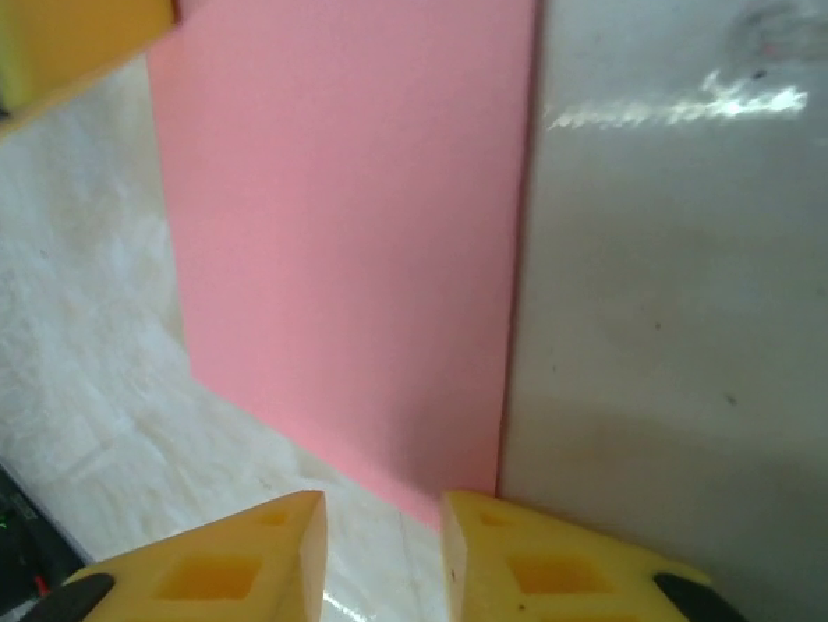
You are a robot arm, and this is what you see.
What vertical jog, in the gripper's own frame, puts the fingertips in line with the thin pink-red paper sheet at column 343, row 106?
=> 6.3 centimetres up
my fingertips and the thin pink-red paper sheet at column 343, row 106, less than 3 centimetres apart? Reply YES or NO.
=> NO
